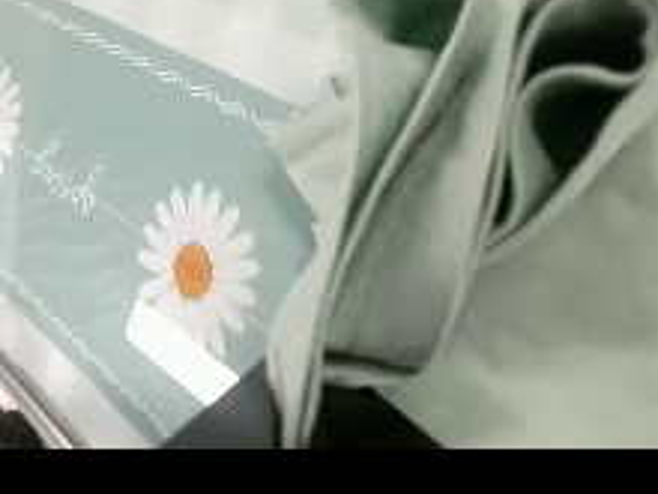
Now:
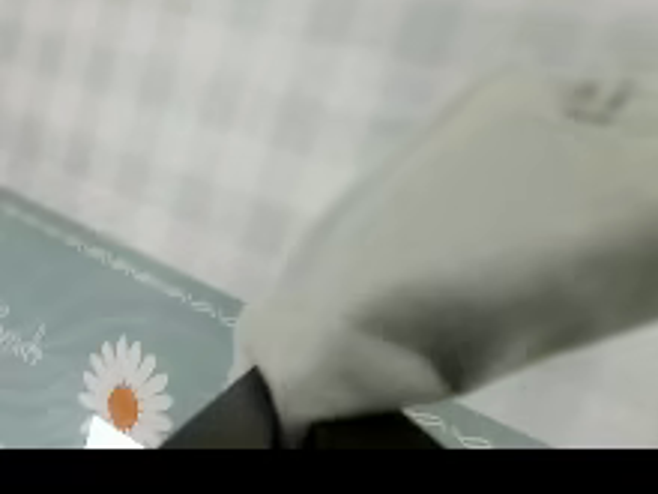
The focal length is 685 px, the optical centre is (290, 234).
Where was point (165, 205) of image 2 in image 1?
[268, 7]
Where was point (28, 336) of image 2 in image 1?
[80, 179]
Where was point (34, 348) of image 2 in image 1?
[86, 193]
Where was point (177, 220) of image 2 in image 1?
[283, 28]
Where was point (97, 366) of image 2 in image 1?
[163, 219]
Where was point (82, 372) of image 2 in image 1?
[143, 226]
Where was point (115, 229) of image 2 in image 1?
[196, 42]
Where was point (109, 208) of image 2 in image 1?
[190, 14]
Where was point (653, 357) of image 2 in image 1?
out of view
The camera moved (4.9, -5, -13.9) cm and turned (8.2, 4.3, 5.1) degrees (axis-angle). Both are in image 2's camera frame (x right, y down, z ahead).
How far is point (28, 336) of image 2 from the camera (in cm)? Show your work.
Match in image 1: (80, 179)
Lens distortion: small
With the camera's turn undone = (80, 179) rotated by (-8.2, -4.3, -5.1) degrees = (22, 299)
Parallax in y = 299 - 336 = -37 px
Pixels from centre = 299 - 234 = 65 px
Depth = (focal length * move down - pixels from centre * move ahead) / parallax = (685 * (-5) - 65 * (-13.9)) / (-37) = (-3425 - (-903.5)) / (-37) = -2521.5 / (-37) = 68.1 cm
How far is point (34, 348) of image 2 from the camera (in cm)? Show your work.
Match in image 1: (86, 193)
Lens distortion: small
With the camera's turn undone = (86, 193) rotated by (-8.2, -4.3, -5.1) degrees = (29, 313)
Parallax in y = 313 - 348 = -35 px
Pixels from centre = 313 - 234 = 79 px
Depth = (focal length * move down - pixels from centre * move ahead) / parallax = (685 * (-5) - 79 * (-13.9)) / (-35) = (-3425 - (-1098.1)) / (-35) = -2326.9 / (-35) = 66.5 cm
